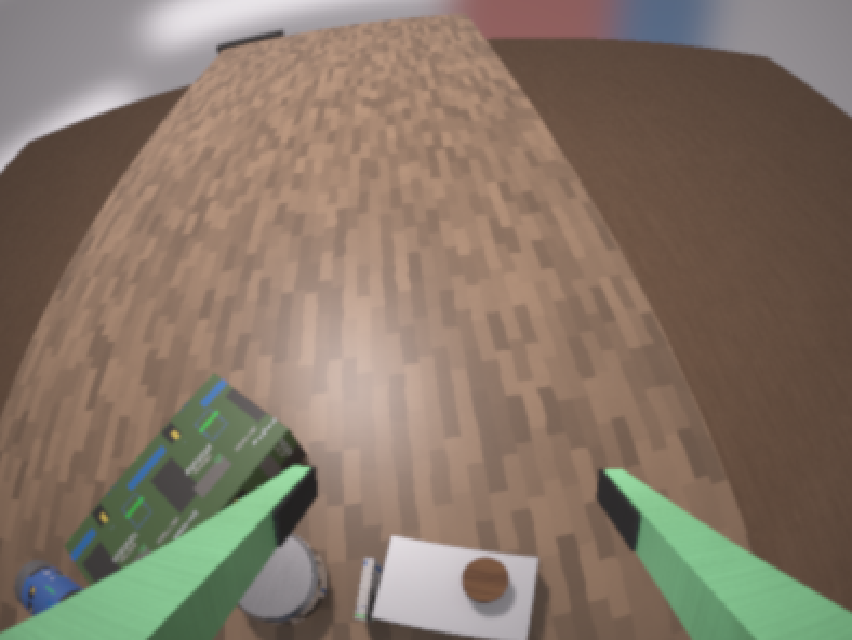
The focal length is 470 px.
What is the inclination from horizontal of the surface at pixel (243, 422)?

0 degrees

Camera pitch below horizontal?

50 degrees

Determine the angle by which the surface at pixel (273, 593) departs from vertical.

90 degrees

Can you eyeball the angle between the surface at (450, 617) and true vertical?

90 degrees

